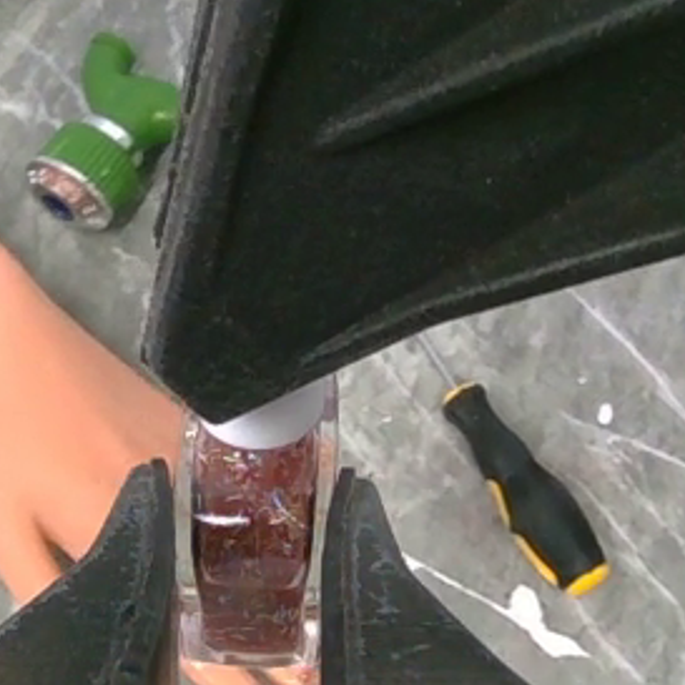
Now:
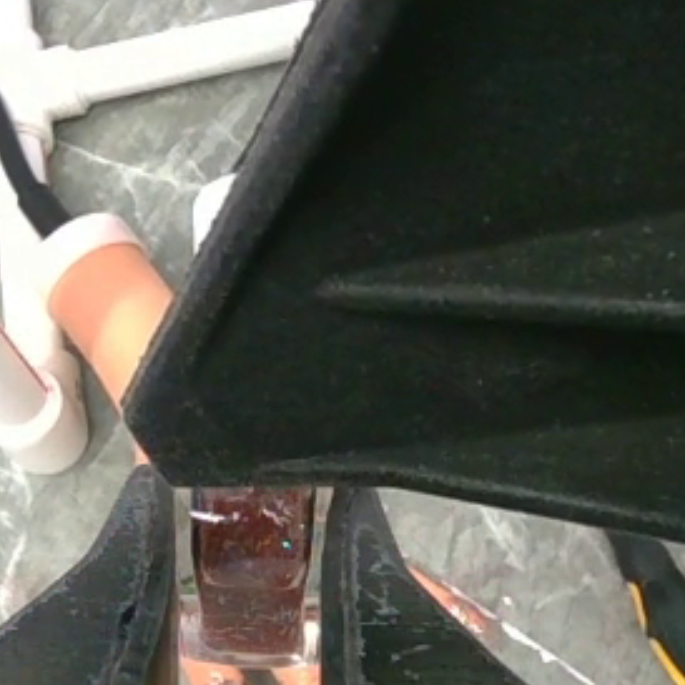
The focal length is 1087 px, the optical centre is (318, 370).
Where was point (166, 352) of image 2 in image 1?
moved
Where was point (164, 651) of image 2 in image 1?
on the gripper
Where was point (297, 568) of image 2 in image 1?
moved
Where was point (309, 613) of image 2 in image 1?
moved
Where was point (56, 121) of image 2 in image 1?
out of view
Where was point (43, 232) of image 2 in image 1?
out of view
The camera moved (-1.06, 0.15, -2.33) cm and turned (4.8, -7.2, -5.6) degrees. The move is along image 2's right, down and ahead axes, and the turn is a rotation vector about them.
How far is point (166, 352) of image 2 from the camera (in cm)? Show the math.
Match in image 1: it moved, so can't triangulate
Depth by eye ≈ 10.6 cm
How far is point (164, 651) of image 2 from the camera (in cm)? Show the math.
Match in image 1: it moves with the camera, so can't triangulate
Depth by eye ≈ 9.0 cm
